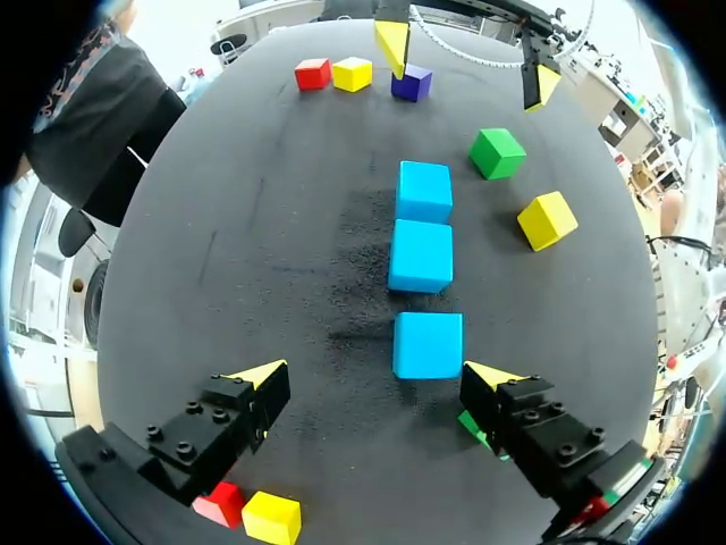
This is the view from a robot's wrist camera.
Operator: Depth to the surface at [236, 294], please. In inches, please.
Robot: Looks like 5.4 in.
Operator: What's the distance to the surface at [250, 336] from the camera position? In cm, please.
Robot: That's 13.1 cm.
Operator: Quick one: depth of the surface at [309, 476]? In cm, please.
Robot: 10.7 cm or so.
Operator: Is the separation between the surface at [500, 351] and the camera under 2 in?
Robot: No.
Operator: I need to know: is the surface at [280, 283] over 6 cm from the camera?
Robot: Yes.
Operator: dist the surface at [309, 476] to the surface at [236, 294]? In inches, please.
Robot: roughly 5.0 in
